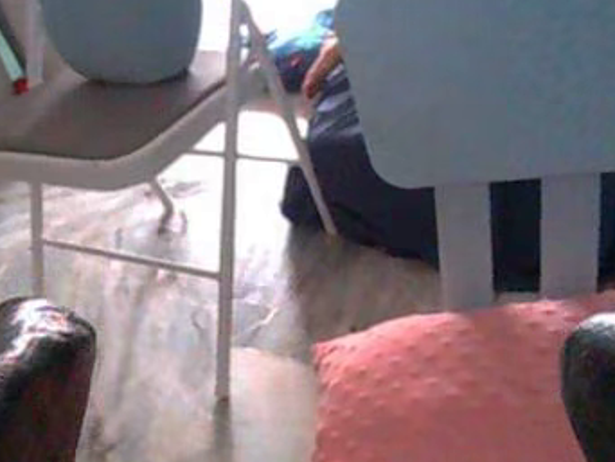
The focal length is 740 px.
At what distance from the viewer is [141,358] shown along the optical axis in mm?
1170

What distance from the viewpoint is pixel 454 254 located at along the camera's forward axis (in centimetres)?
66.5

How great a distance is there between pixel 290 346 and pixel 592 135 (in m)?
0.66

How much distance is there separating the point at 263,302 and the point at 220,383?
0.655ft

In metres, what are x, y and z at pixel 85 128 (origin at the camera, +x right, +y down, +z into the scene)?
(-0.297, -0.136, 0.990)

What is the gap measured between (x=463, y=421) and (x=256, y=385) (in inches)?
23.43

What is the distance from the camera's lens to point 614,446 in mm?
88

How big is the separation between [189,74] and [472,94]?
0.57m

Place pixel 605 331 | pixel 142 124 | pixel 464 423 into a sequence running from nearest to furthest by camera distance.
pixel 605 331 < pixel 464 423 < pixel 142 124

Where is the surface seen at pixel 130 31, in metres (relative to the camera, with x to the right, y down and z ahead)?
(-0.245, -0.274, 1.040)

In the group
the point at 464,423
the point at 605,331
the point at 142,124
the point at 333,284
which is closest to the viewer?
the point at 605,331

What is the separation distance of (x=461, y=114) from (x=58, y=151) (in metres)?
0.56

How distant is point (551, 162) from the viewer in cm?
61.1

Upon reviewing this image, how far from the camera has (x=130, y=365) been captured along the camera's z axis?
1.16 m

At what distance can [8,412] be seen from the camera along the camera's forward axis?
69 millimetres

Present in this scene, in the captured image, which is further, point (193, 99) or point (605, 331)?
point (193, 99)

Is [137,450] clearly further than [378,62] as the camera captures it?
Yes

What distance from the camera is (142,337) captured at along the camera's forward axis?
1.21m

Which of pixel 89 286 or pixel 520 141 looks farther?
pixel 89 286

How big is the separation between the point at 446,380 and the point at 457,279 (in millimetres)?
130

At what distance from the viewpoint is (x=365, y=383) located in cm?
58.5

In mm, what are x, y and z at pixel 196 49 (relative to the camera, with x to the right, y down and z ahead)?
(-159, -258, 1081)

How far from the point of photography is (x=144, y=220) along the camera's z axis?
1497 mm
